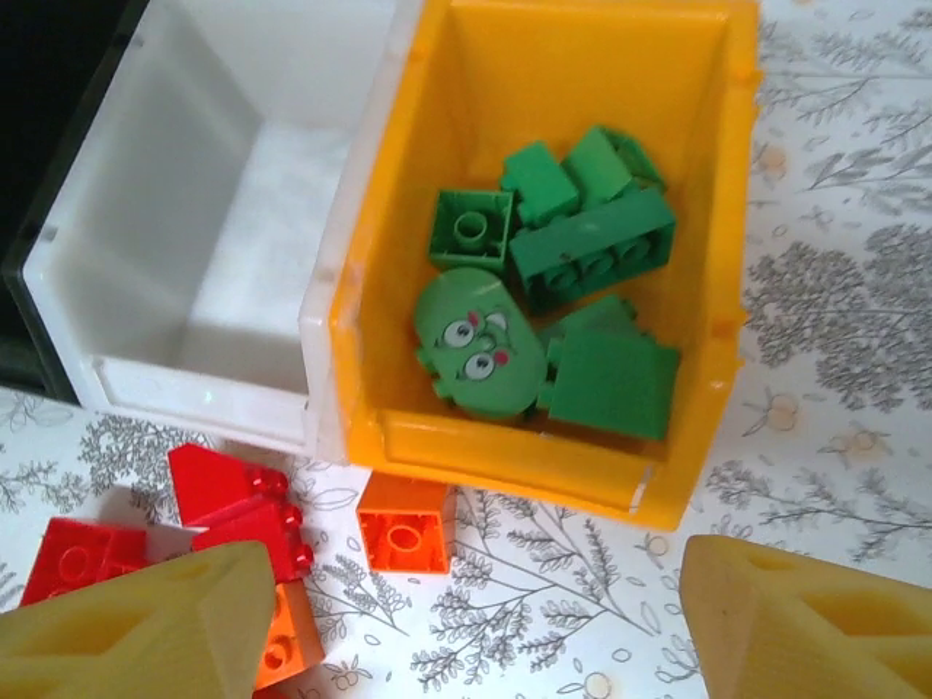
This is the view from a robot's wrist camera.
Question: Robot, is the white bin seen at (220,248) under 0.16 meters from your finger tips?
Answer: No.

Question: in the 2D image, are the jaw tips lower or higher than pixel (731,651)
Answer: Higher.

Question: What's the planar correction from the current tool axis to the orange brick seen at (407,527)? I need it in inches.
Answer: Left 0.9 inches, down 3.0 inches.

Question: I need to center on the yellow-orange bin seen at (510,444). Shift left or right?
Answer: Right.

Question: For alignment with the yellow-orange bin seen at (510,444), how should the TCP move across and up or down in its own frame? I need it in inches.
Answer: Right 0.5 inches, down 1.5 inches.

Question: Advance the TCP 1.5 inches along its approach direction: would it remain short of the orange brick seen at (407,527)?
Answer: Yes.

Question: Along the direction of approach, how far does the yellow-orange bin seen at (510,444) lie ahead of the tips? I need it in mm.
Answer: 90 millimeters.

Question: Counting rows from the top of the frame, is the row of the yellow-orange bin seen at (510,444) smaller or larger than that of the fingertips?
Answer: Smaller.

